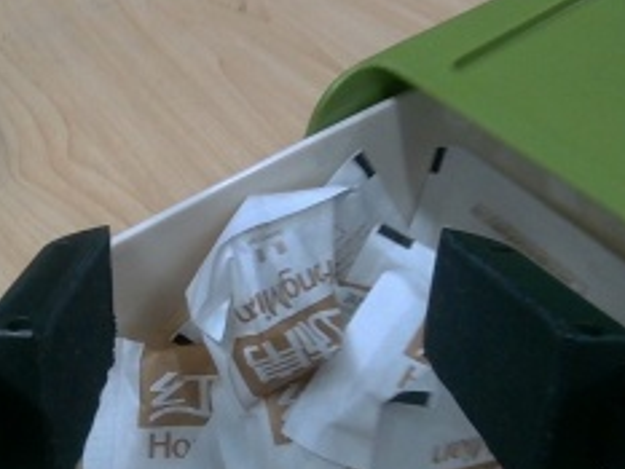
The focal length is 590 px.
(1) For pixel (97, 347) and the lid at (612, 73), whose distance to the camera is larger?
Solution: lid at (612, 73)
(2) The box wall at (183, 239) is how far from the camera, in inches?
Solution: 5.0
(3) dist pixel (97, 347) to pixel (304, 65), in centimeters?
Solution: 28.9
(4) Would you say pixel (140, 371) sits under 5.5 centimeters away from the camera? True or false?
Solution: False.
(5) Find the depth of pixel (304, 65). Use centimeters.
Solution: 34.6
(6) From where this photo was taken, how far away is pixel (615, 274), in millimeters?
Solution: 150
